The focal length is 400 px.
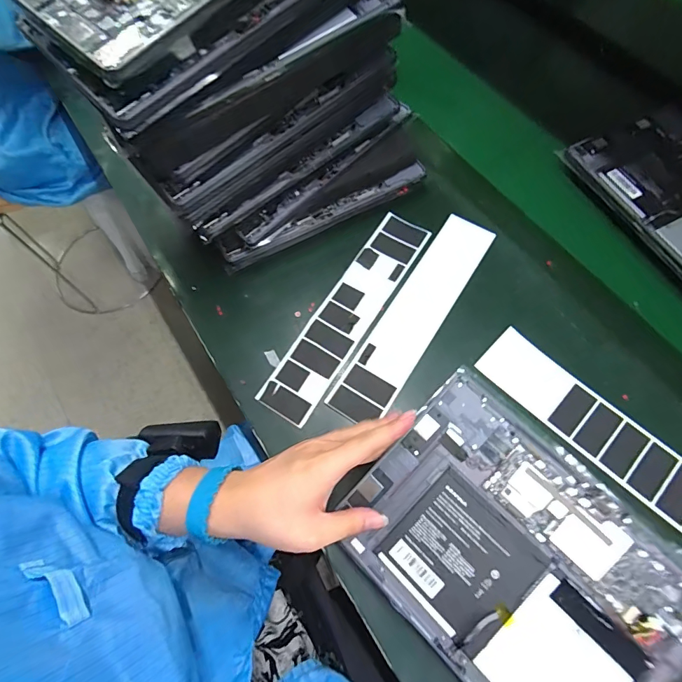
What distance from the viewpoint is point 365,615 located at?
1.099 ft

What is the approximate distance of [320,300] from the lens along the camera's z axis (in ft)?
1.458

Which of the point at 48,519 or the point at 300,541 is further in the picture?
the point at 300,541

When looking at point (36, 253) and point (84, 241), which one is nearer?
point (36, 253)

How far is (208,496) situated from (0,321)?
138.2 centimetres

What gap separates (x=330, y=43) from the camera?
321 millimetres

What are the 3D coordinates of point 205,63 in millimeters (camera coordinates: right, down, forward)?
(-96, -196, 284)

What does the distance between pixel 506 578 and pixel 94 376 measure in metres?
1.283

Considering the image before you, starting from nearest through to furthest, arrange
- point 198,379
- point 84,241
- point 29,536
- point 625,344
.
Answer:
point 29,536 < point 625,344 < point 198,379 < point 84,241

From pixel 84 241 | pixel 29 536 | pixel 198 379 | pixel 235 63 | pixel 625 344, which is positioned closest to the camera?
pixel 29 536

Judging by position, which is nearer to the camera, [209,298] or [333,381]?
[333,381]

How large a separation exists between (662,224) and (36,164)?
1.086 meters

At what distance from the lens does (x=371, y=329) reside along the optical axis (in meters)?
0.428

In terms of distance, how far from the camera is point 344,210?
0.461 metres

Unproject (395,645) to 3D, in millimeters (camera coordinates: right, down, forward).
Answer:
(44, 247, 326)

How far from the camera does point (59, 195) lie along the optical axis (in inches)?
35.68

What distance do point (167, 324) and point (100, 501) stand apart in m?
1.040

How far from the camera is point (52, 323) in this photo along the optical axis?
127.0 cm

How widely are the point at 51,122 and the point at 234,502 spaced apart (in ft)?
2.971

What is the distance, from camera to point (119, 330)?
127.3 centimetres

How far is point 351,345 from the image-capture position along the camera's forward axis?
42.4cm

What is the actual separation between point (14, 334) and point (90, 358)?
0.262 m

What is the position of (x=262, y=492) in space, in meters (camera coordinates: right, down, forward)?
(-0.059, 0.113, 0.299)
